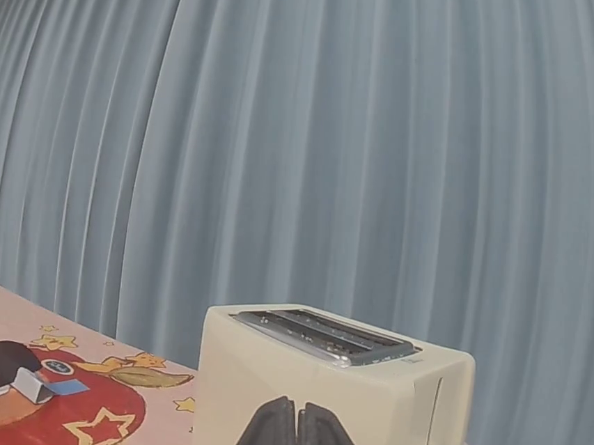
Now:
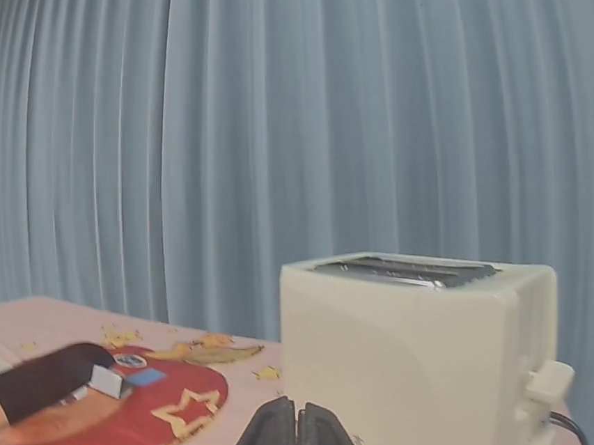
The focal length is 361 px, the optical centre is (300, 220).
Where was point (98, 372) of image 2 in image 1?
[22, 374]
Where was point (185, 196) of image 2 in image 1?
[153, 209]
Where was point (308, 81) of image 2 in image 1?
[292, 118]
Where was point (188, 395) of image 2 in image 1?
[104, 413]
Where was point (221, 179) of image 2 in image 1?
[191, 199]
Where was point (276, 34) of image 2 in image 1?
[270, 66]
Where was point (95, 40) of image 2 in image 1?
[98, 37]
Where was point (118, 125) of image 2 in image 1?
[102, 125]
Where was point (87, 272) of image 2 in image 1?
[45, 266]
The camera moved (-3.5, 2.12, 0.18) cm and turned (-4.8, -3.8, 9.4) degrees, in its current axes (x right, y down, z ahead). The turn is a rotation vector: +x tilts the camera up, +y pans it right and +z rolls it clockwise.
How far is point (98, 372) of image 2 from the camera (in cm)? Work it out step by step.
Same point in image 1: (22, 374)
Lens distortion: too large to triangulate
Depth ≈ 39.2 cm
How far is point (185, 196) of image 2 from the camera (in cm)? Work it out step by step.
Same point in image 1: (153, 209)
Lens distortion: too large to triangulate
Depth ≈ 120.7 cm
